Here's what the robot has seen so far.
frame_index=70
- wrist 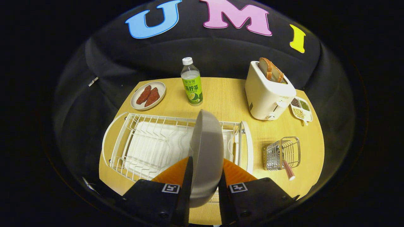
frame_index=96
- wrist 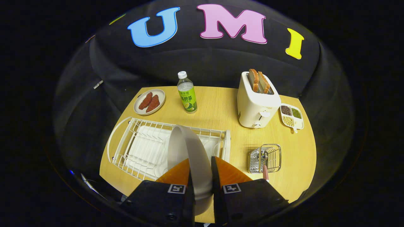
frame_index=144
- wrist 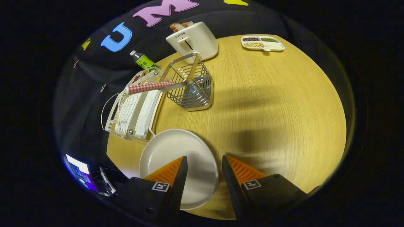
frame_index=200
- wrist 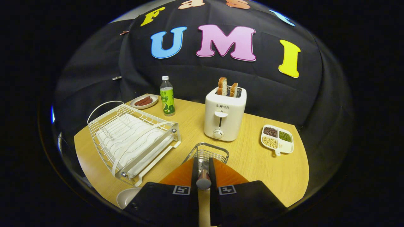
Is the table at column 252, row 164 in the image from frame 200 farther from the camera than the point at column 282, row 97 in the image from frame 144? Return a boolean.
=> true
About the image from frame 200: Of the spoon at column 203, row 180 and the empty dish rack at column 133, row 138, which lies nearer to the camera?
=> the spoon
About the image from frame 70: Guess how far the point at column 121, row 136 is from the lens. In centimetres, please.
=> about 26.9 cm
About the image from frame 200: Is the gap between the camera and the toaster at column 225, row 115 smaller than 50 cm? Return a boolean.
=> true
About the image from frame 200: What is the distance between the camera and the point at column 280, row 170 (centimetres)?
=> about 21.9 cm
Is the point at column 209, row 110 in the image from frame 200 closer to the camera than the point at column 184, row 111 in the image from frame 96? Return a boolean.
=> true
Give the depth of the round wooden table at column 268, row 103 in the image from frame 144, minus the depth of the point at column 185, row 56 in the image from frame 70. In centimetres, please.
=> -27.6 cm
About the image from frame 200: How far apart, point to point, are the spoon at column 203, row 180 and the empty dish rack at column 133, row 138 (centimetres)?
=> about 36.7 cm
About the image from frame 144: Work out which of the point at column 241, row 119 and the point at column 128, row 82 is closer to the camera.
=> the point at column 241, row 119
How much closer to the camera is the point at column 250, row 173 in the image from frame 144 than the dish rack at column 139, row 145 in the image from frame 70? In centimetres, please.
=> 22.5 cm
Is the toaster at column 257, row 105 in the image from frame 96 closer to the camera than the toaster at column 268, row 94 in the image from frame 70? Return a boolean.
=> false
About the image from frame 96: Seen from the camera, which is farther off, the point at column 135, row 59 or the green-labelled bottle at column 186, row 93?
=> the point at column 135, row 59
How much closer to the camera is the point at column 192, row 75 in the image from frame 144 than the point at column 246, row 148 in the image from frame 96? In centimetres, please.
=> 19.4 cm
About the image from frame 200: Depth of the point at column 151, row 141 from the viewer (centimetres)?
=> about 31.5 cm
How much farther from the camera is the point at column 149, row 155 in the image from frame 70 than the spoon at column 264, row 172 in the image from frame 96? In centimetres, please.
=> 10.5 cm
